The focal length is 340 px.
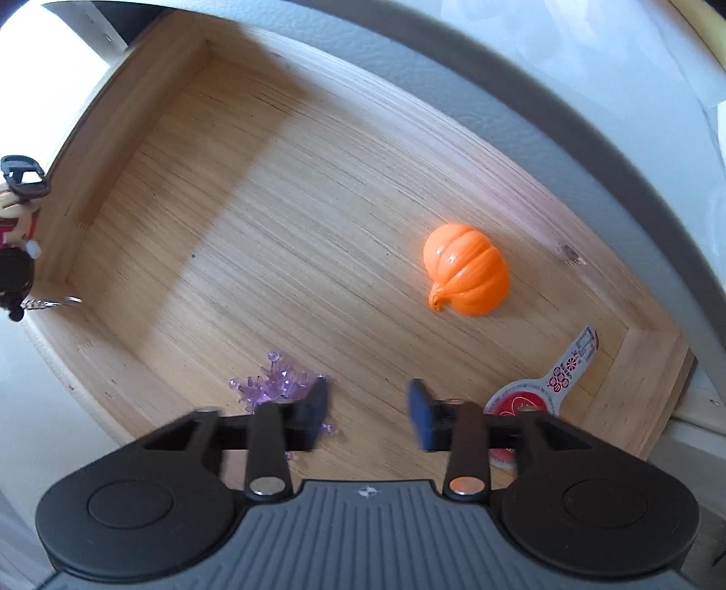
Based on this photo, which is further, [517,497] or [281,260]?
[281,260]

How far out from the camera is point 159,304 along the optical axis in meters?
0.179

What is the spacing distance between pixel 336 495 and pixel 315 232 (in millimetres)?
156

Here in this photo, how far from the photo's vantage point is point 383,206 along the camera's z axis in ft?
0.625

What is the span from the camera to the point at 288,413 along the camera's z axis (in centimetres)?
9.4

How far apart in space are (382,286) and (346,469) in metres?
0.116

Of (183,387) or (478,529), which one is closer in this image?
(478,529)

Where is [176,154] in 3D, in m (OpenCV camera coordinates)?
(-0.125, -0.101, 0.175)

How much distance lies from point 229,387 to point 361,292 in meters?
0.098

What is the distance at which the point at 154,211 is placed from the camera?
17.6cm

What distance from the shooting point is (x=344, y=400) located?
7.59 inches

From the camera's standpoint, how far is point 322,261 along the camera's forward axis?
0.189 m

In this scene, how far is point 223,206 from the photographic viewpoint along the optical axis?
18.1 cm

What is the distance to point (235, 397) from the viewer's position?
0.615 ft

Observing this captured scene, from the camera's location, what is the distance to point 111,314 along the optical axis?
0.175m

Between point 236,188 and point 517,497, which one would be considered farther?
point 236,188

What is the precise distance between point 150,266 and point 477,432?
0.200 m

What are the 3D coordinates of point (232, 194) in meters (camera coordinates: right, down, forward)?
(-0.082, -0.069, 0.181)

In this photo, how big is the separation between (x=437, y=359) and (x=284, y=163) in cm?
14.8

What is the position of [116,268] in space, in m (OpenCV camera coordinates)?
(-0.166, -0.028, 0.174)

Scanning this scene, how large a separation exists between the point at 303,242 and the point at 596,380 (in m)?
0.216
